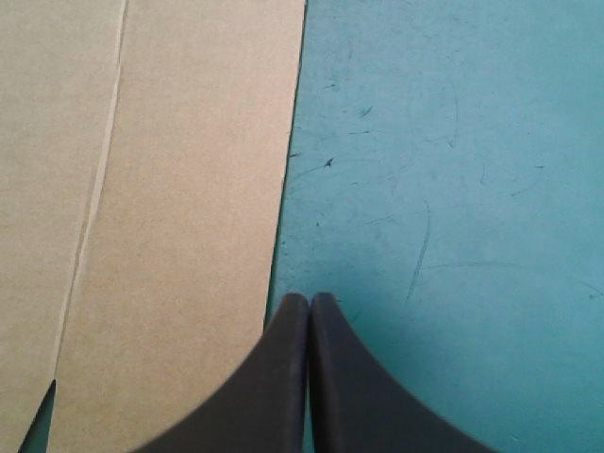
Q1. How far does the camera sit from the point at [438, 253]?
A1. Looks like 8.7 in.

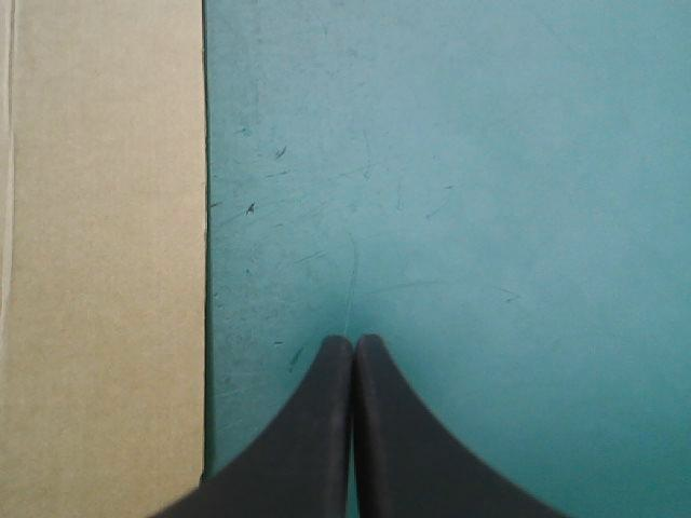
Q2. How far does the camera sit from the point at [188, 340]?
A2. Looks like 9.9 in.

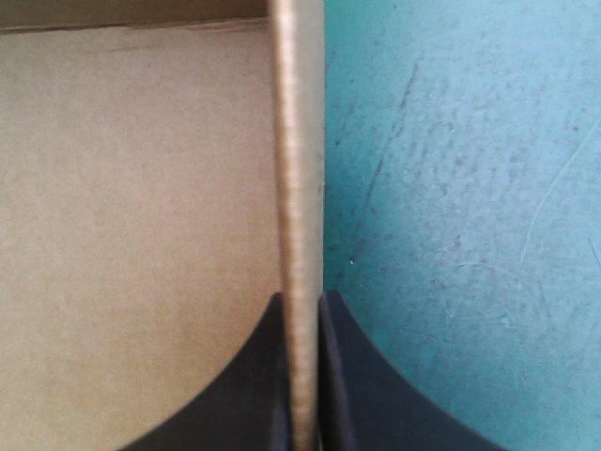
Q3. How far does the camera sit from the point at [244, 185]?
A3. Looks like 7.0 in.

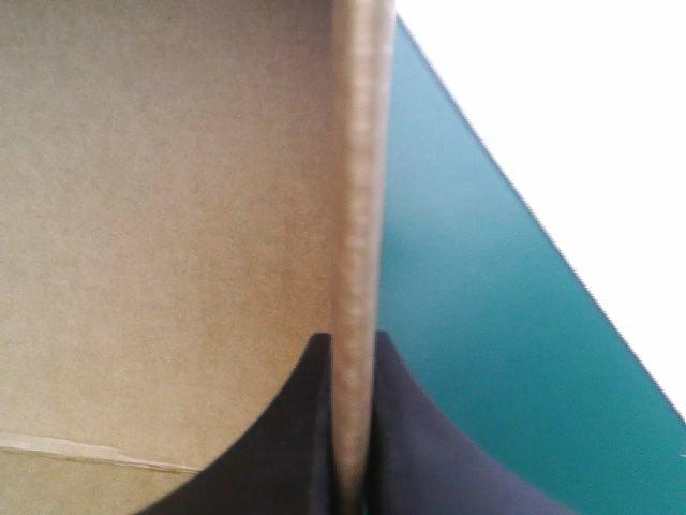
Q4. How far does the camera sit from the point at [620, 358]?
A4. Looks like 10.1 in.

